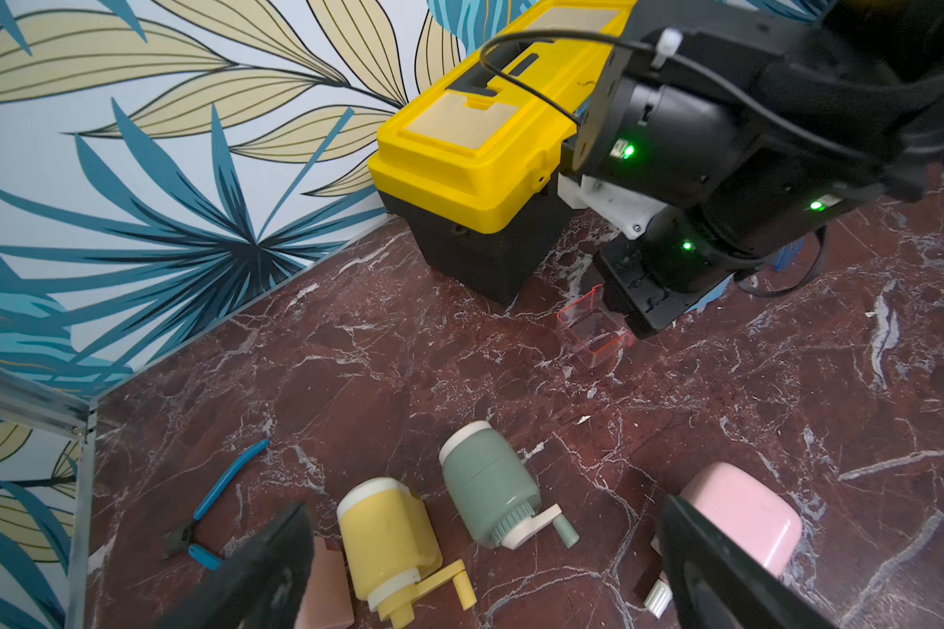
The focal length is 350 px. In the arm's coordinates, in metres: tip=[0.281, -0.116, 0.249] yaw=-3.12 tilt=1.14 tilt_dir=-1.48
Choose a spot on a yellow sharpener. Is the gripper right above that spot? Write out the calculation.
Yellow sharpener: at (390, 542)
Going straight down, the gripper lands at: (532, 574)
Offset right in the picture ≈ -0.092 m
Offset up in the picture ≈ 0.014 m
Picture right, in the arm's axes = (cos(yaw), sin(yaw)) = (cos(-3.12), sin(-3.12)) = (-1.000, -0.022)
Picture up, in the arm's axes = (-sin(yaw), cos(yaw)) = (0.022, -1.000)
Move = offset right × picture right + offset up × picture up = -0.092 × (-1.000, -0.022) + 0.014 × (0.022, -1.000) = (0.092, -0.012) m
New position = tip + move = (0.281, -0.116) + (0.092, -0.012) = (0.373, -0.128) m
Length of the move = √(0.092² + (-0.012)²) = 0.093 m
Lined up (within 0.02 m)? 0.093 ≥ 0.02, so no
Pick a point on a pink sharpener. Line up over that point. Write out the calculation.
Pink sharpener: at (751, 514)
Going straight down, the gripper lands at: (532, 574)
Offset right in the picture ≈ 0.139 m
Offset up in the picture ≈ 0.021 m
Picture right, in the arm's axes = (cos(yaw), sin(yaw)) = (cos(-3.12), sin(-3.12)) = (-1.000, -0.022)
Picture up, in the arm's axes = (-sin(yaw), cos(yaw)) = (0.022, -1.000)
Move = offset right × picture right + offset up × picture up = 0.139 × (-1.000, -0.022) + 0.021 × (0.022, -1.000) = (-0.139, -0.024) m
New position = tip + move = (0.281, -0.116) + (-0.139, -0.024) = (0.142, -0.140) m
Length of the move = √((-0.139)² + (-0.024)²) = 0.141 m
Already lined up (within 0.02 m)? 0.141 ≥ 0.02, so no
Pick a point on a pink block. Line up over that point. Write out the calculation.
Pink block: at (327, 610)
Going straight down, the gripper lands at: (532, 574)
Offset right in the picture ≈ -0.147 m
Offset up in the picture ≈ -0.021 m
Picture right, in the arm's axes = (cos(yaw), sin(yaw)) = (cos(-3.12), sin(-3.12)) = (-1.000, -0.022)
Picture up, in the arm's axes = (-sin(yaw), cos(yaw)) = (0.022, -1.000)
Move = offset right × picture right + offset up × picture up = -0.147 × (-1.000, -0.022) + (-0.021) × (0.022, -1.000) = (0.147, 0.024) m
New position = tip + move = (0.281, -0.116) + (0.147, 0.024) = (0.428, -0.092) m
Length of the move = √(0.147² + 0.024²) = 0.149 m
Already lined up (within 0.02 m)? 0.149 ≥ 0.02, so no
